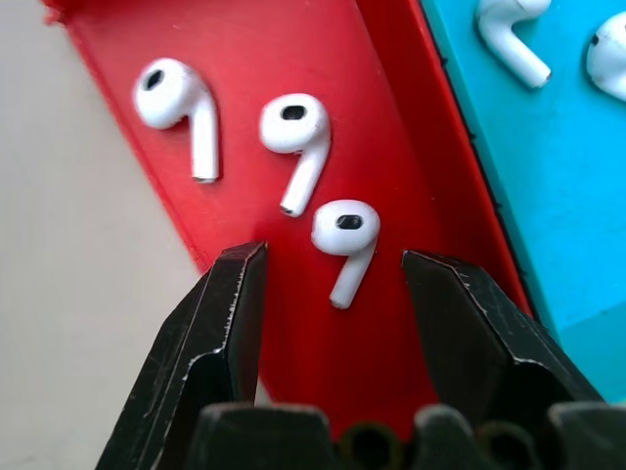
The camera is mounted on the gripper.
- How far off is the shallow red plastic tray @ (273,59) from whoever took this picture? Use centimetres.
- 10cm.
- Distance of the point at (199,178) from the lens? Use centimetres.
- 10cm.
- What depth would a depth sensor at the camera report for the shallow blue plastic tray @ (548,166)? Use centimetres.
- 10cm.
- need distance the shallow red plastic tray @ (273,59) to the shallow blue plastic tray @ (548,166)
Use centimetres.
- 8cm.
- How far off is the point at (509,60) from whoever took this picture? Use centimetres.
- 10cm.
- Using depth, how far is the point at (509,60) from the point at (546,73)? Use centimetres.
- 1cm.
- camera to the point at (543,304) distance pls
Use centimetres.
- 9cm.
